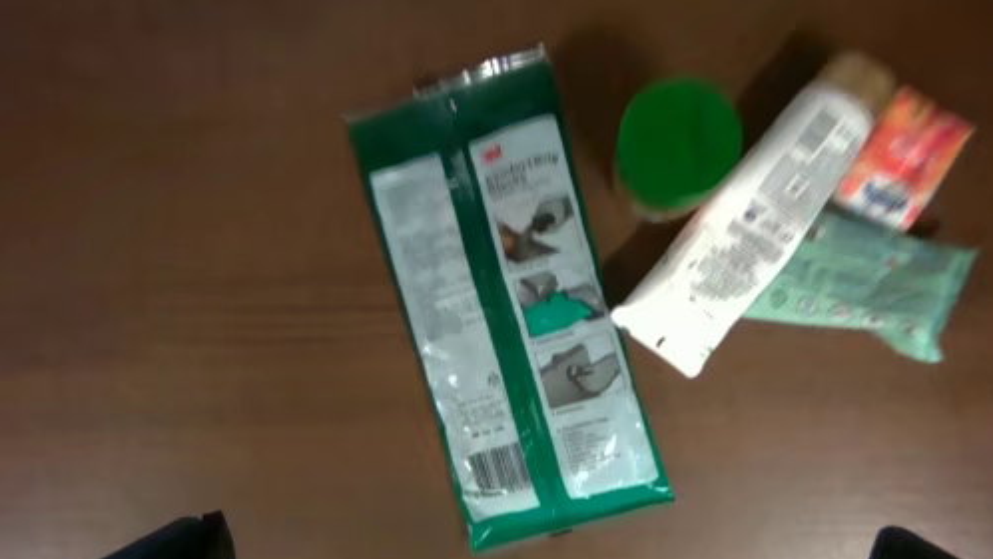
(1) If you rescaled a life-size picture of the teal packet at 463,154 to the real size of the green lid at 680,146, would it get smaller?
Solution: yes
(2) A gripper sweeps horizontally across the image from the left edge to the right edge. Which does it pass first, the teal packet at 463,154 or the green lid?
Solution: the teal packet
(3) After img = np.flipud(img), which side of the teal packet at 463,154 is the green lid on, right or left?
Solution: right
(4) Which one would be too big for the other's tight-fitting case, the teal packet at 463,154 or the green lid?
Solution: the teal packet
